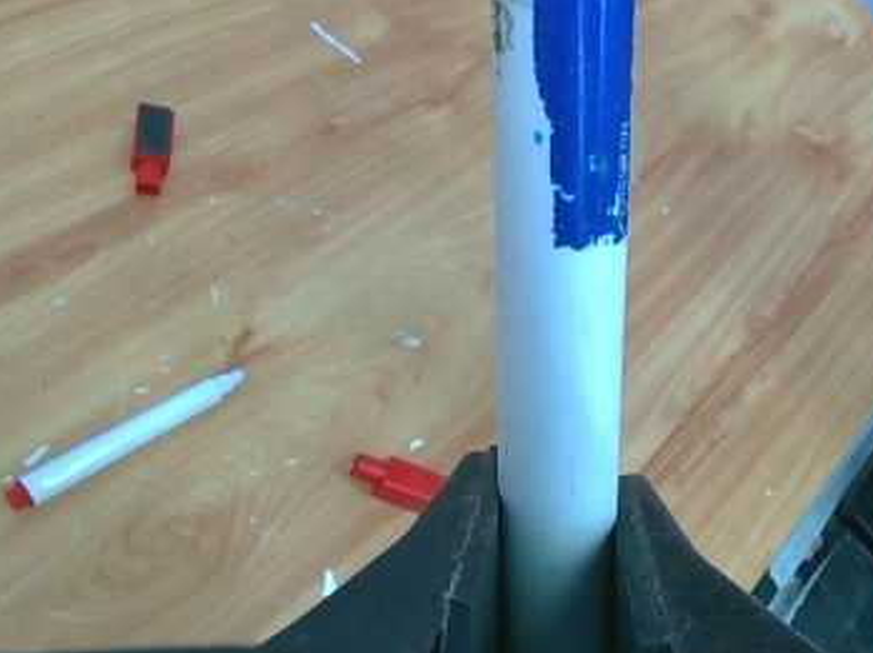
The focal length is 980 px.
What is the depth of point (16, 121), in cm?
34.2
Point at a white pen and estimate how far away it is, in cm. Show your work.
Location: (76, 466)
Edge pixels: (8, 501), (243, 378)
Apparent span = √((243 − 8)² + (501 − 378)²) = 265 px
Real span ≈ 8.1 cm
Distance = focal length × real span ÷ apparent span = 980 × 8.1 ÷ 265 = 30.0 cm
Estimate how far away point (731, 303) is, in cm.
47.5
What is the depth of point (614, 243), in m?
0.103
